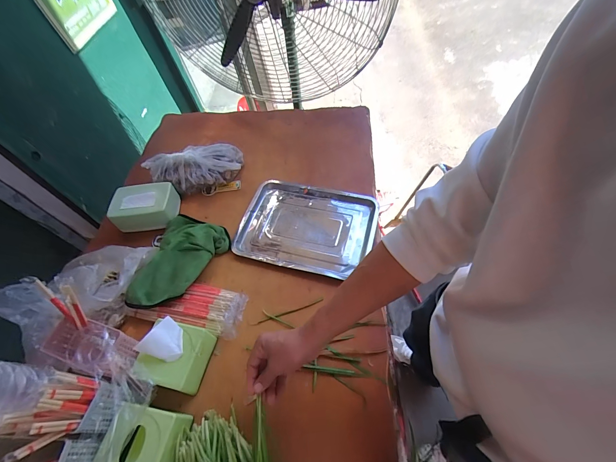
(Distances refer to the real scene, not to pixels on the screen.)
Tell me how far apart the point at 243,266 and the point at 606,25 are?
675 mm

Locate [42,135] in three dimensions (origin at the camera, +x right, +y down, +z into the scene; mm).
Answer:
(-765, -276, 855)

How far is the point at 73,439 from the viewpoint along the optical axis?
0.446 metres

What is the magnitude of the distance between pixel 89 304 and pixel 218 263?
0.275 meters

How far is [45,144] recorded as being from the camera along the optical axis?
85.9cm

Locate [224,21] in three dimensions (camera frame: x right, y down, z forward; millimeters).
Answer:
(-311, -773, 1091)

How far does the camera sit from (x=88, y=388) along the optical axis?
0.456m

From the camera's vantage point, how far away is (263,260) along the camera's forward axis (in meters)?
0.722

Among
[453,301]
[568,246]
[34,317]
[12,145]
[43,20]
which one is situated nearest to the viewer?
[568,246]

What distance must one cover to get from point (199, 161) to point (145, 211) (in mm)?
199

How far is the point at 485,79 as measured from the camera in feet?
7.533

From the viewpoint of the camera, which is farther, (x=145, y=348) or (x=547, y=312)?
(x=145, y=348)

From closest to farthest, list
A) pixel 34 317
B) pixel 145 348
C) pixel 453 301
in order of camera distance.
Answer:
pixel 453 301, pixel 145 348, pixel 34 317

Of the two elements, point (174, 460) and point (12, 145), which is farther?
point (12, 145)

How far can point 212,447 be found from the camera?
47.1 centimetres

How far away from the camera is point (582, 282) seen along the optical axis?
0.241 metres

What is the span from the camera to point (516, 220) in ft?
0.883

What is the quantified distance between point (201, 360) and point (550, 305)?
54.0 centimetres

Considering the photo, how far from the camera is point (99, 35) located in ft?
3.551

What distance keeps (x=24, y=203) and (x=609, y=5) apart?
1.278 metres

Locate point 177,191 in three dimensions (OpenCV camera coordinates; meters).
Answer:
(-0.372, -0.113, 0.847)

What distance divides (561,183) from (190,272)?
0.657 meters
